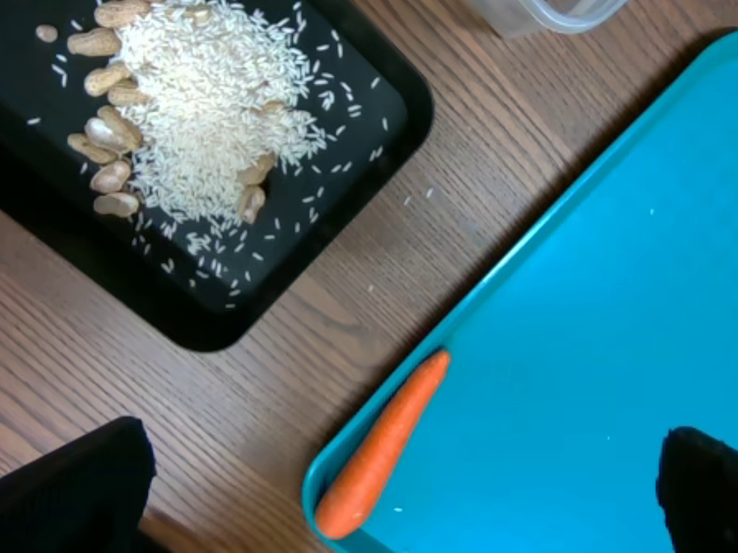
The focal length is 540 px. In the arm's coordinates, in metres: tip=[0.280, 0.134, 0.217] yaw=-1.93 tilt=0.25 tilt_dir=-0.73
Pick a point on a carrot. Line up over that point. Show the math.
Carrot: pixel (351, 496)
Spot straight below the gripper: (369, 231)
Gap right in the image ≈ -0.013 m
Gap up in the image ≈ -0.156 m
Image right, in the arm's axes = (cos(yaw), sin(yaw)) = (cos(-1.93), sin(-1.93)) = (-0.352, -0.936)
Image up, in the arm's axes = (-sin(yaw), cos(yaw)) = (0.936, -0.352)
Move = gap right × image right + gap up × image up = -0.013 × (-0.352, -0.936) + (-0.156) × (0.936, -0.352) = (-0.141, 0.067) m
Target = tip + move = (0.280, 0.134) + (-0.141, 0.067) = (0.139, 0.201) m
Length of the move = √((-0.141)² + 0.067²) = 0.156 m
Lined up before moving (within 0.02 m)? 0.156 ≥ 0.02, so no
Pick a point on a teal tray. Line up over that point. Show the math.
Teal tray: pixel (707, 298)
Spot straight below the gripper: (369, 231)
Gap right in the image ≈ 0.215 m
Gap up in the image ≈ -0.044 m
Image right, in the arm's axes = (cos(yaw), sin(yaw)) = (cos(-1.93), sin(-1.93)) = (-0.352, -0.936)
Image up, in the arm's axes = (-sin(yaw), cos(yaw)) = (0.936, -0.352)
Move = gap right × image right + gap up × image up = 0.215 × (-0.352, -0.936) + (-0.044) × (0.936, -0.352) = (-0.117, -0.186) m
Target = tip + move = (0.280, 0.134) + (-0.117, -0.186) = (0.163, -0.052) m
Length of the move = √((-0.117)² + (-0.186)²) = 0.220 m
Lined up before moving (within 0.02 m)? 0.220 ≥ 0.02, so no
